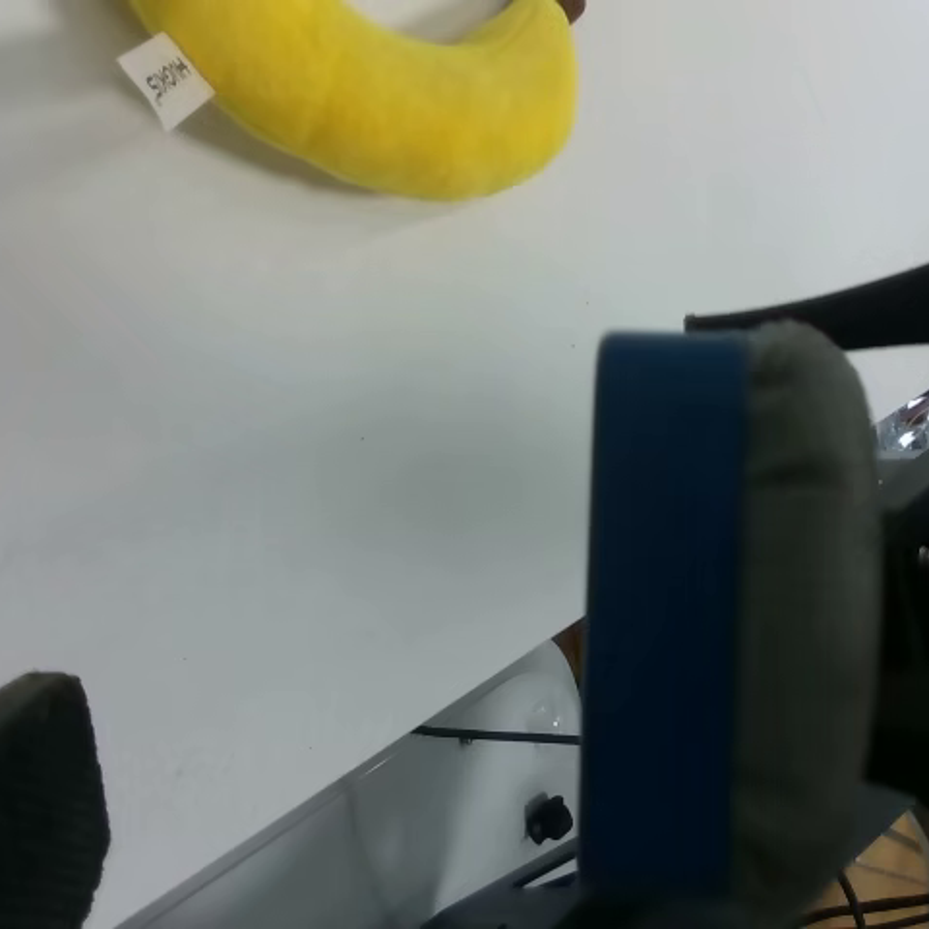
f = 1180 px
**Question:** The yellow plush banana sideways from the fingers: how far in cm?
**Answer:** The left/right displacement of the yellow plush banana relative to the tool tip is 4.3 cm to the left.

**Question:** Would moving the gripper 10 cm in its pointing direction leave it still before the yellow plush banana? (yes/no)
**Answer:** yes

**Question:** To aim at the yellow plush banana, must I shift up or down in what my camera sees?
**Answer:** For the jaws to point directly at the yellow plush banana, the camera frame direction is up.

